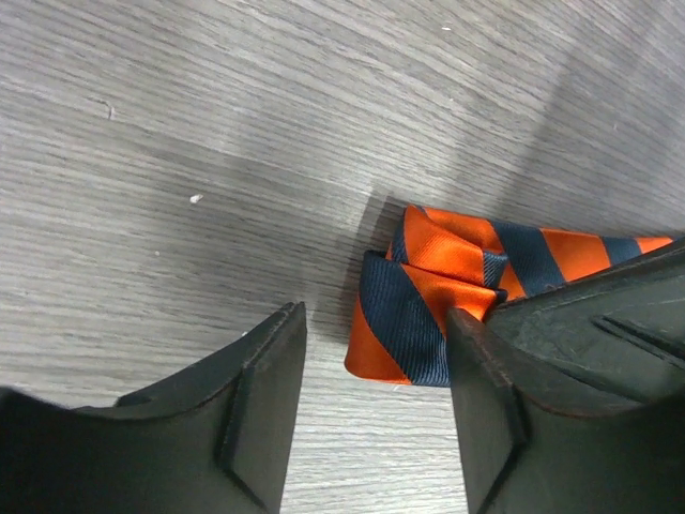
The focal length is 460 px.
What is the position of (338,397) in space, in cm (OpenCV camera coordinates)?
(-0.1, 5.2, 17.1)

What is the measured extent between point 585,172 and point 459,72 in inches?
3.02

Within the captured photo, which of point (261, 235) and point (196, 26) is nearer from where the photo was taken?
point (196, 26)

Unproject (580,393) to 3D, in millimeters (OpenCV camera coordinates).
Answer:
(40, 23, 74)

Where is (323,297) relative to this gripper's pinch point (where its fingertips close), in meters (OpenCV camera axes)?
(-0.016, -0.005, 0.008)

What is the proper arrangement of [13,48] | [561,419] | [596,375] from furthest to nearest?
1. [596,375]
2. [13,48]
3. [561,419]

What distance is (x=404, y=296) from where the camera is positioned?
14.5cm

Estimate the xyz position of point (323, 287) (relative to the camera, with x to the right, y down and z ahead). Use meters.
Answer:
(-0.006, 0.010, 0.156)

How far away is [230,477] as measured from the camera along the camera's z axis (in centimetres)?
8.0

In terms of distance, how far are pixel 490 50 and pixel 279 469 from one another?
5.73 inches

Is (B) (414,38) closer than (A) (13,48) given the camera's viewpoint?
No

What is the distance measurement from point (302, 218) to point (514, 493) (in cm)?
9.8

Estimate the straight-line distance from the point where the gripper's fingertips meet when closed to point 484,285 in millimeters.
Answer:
39

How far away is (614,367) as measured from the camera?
5.20 inches

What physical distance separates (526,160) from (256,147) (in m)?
0.10

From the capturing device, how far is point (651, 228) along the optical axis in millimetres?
212

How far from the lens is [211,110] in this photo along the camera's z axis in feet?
0.42

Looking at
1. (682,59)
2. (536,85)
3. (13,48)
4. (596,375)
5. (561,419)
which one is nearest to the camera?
(561,419)

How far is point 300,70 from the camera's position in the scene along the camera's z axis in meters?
0.13

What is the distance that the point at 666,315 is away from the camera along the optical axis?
12.4cm

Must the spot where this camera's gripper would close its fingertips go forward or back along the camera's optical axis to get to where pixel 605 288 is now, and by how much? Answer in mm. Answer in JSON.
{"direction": "back", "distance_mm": 20}

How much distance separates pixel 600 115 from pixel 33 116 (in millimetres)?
192

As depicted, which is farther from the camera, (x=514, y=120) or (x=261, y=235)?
(x=514, y=120)

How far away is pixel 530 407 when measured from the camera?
0.218ft

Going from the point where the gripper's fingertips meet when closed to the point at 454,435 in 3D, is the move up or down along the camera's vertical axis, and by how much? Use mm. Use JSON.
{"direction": "down", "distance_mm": 60}

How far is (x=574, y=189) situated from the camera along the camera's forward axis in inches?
7.34

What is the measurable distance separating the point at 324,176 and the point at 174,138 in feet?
0.14
